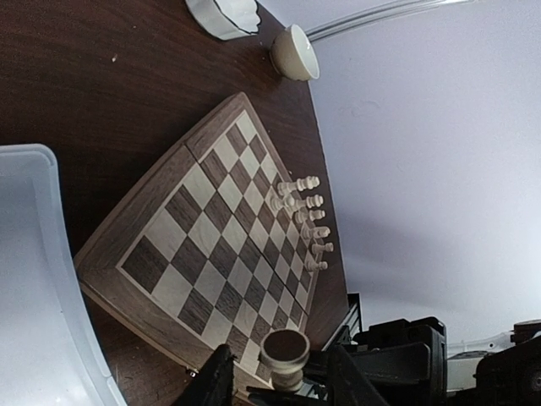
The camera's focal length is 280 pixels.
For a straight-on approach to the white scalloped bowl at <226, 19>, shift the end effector 6.9 centimetres left and 18.2 centimetres up.
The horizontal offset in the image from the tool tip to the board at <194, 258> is 7.2 centimetres left.
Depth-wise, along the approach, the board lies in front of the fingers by 12.6 centimetres.
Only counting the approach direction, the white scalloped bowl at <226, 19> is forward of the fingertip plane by 29.9 centimetres.
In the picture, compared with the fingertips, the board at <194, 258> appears higher.
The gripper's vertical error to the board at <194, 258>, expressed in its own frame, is 4.2 centimetres down.
